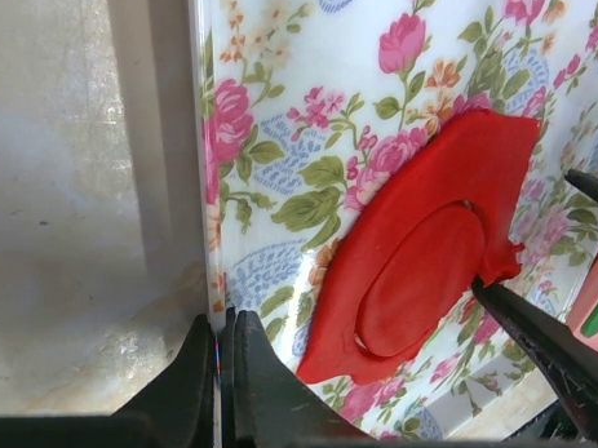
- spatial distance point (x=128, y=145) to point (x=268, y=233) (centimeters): 5
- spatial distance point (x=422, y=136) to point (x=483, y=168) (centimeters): 4
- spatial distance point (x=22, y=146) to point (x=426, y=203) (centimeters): 12
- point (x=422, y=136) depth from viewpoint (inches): 7
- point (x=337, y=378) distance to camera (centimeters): 20
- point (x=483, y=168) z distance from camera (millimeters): 192
